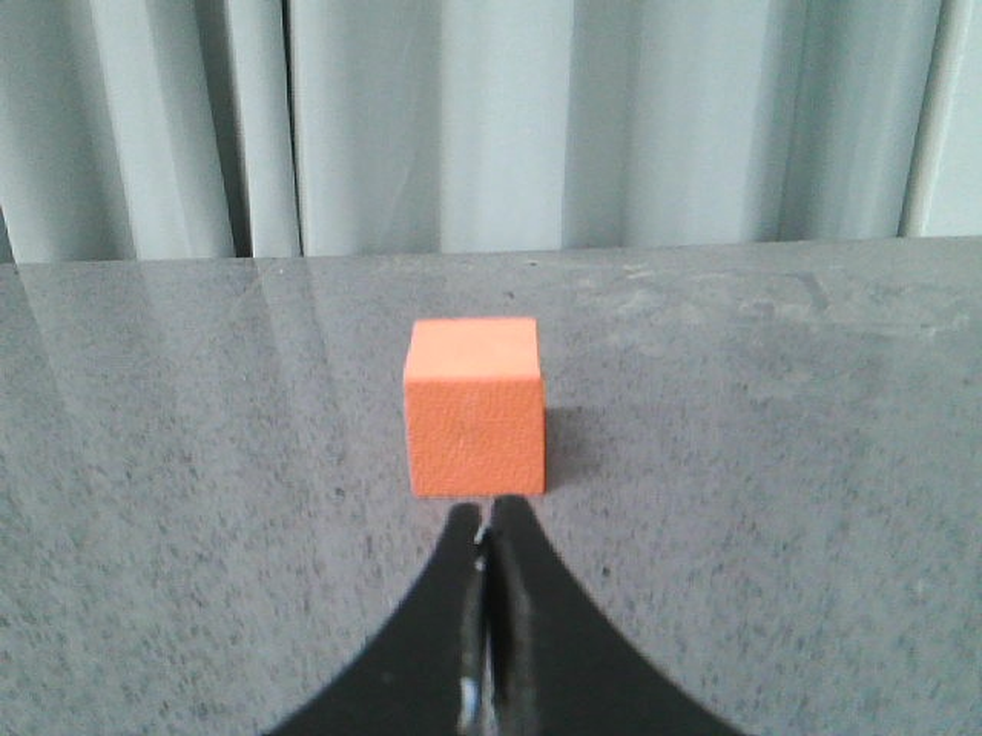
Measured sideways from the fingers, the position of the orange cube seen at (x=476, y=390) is 8mm to the left.
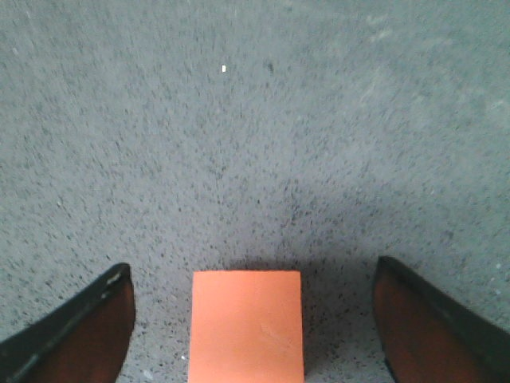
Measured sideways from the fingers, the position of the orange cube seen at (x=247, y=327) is 6mm to the left.
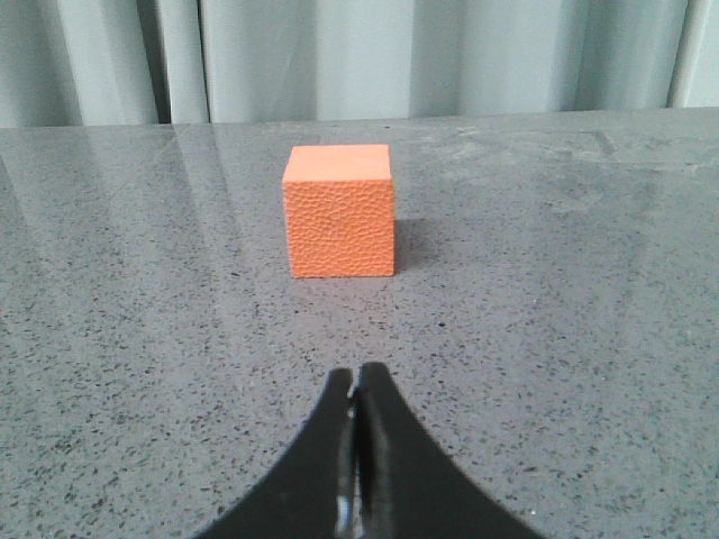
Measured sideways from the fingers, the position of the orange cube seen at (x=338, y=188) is 13mm to the left.
